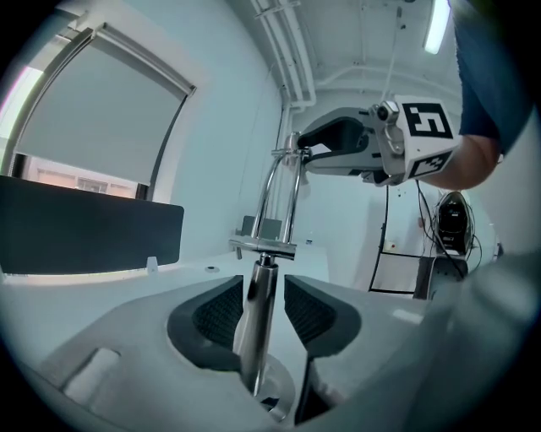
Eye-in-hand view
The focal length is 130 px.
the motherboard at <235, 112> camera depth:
not in frame
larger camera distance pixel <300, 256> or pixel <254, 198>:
pixel <254, 198>
